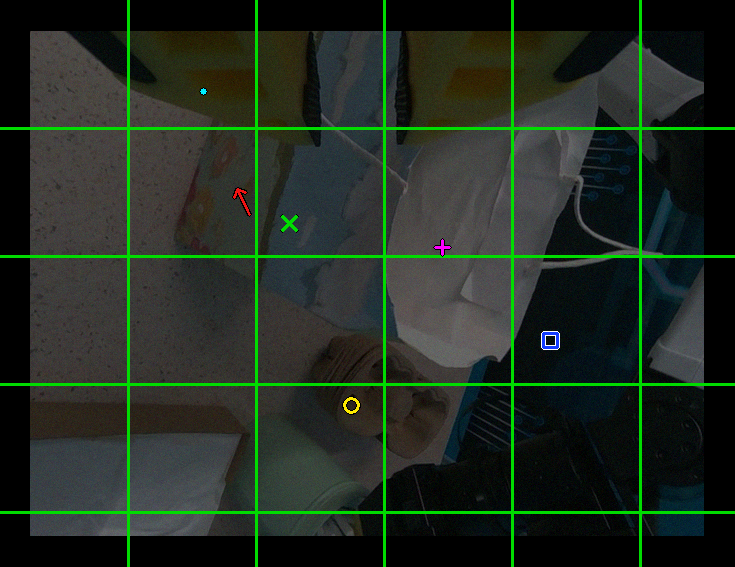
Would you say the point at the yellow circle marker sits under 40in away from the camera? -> Yes.
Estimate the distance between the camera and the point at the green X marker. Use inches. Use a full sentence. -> From where the picture was taken, the point at the green X marker is about 10in away.
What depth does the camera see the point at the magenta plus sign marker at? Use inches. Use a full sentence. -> The point at the magenta plus sign marker sits 13in from the camera.
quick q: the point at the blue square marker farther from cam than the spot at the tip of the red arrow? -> Yes.
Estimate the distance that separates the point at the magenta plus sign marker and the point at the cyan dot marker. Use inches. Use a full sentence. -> The distance of the point at the magenta plus sign marker from the point at the cyan dot marker is about 11in.
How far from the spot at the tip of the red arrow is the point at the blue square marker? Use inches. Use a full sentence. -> The spot at the tip of the red arrow lies at a distance from the point at the blue square marker of about 28in.
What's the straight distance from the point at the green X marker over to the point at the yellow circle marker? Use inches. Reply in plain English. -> Straight-line distance, the point at the green X marker to the point at the yellow circle marker: 12in.
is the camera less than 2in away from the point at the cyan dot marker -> No.
